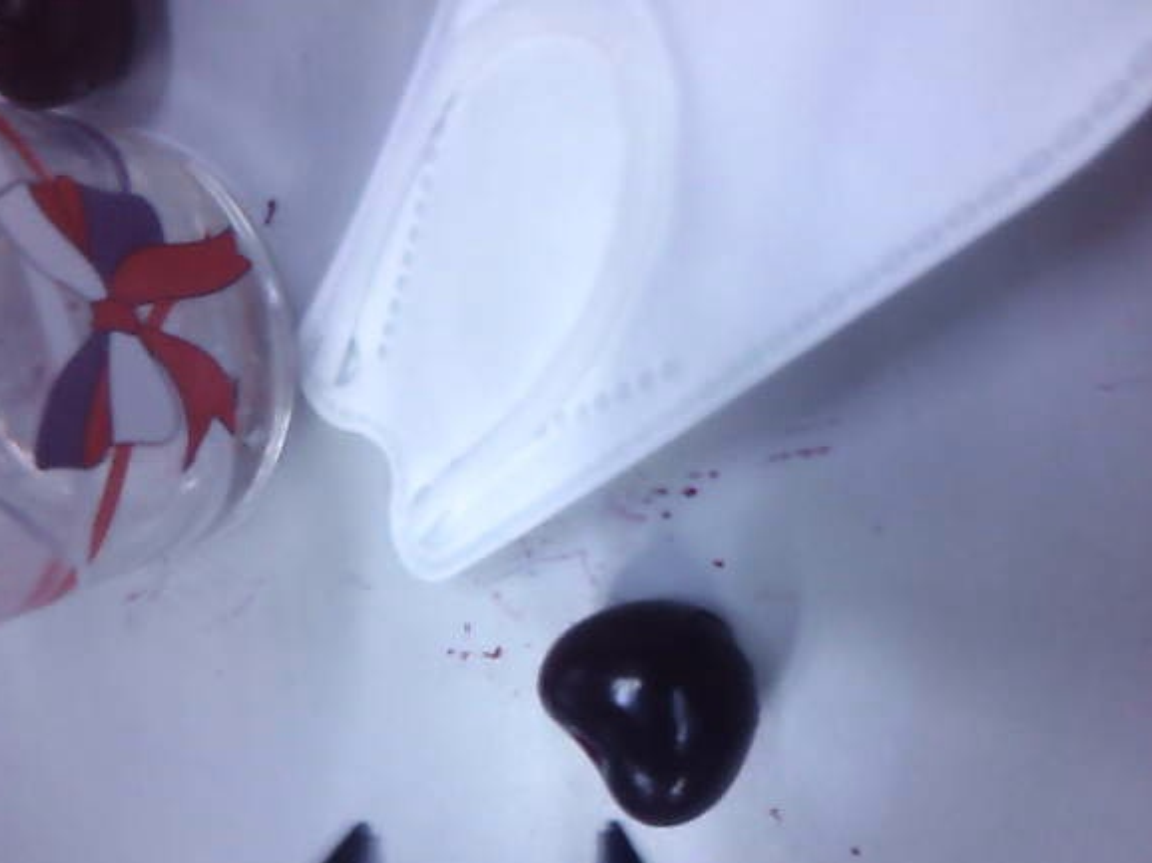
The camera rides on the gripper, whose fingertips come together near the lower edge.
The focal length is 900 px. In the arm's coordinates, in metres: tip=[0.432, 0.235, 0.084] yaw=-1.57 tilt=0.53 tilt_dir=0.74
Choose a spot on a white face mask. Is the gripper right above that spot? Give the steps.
White face mask: at (722, 222)
Where the gripper would land: (587, 721)
Offset right in the image ≈ 0.016 m
Offset up in the image ≈ 0.063 m
Image right, in the arm's axes = (cos(yaw), sin(yaw)) = (cos(-1.57), sin(-1.57)) = (0.001, -1.000)
Image up, in the arm's axes = (-sin(yaw), cos(yaw)) = (1.000, 0.001)
Move = offset right * image right + offset up * image up = 0.016 * (0.001, -1.000) + 0.063 * (1.000, 0.001) = (0.063, -0.016) m
Target = tip + move = (0.432, 0.235) + (0.063, -0.016) = (0.495, 0.219) m
Distance to move = sqrt(0.063^2 + (-0.016)^2) = 0.065 m
Lined up (within 0.02 m)? 0.065 >= 0.02, so no
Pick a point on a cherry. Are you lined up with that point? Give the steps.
Cherry: at (652, 706)
Where the gripper would land: (587, 721)
Offset right in the image ≈ 0.008 m
Offset up in the image ≈ 0.003 m
Image right, in the arm's axes = (cos(yaw), sin(yaw)) = (cos(-1.57), sin(-1.57)) = (0.001, -1.000)
Image up, in the arm's axes = (-sin(yaw), cos(yaw)) = (1.000, 0.001)
Move = offset right * image right + offset up * image up = 0.008 * (0.001, -1.000) + 0.003 * (1.000, 0.001) = (0.003, -0.008) m
Target = tip + move = (0.432, 0.235) + (0.003, -0.008) = (0.435, 0.227) m
Distance to move = sqrt(0.003^2 + (-0.008)^2) = 0.009 m
Lined up (within 0.02 m)? 0.009 < 0.02, so yes
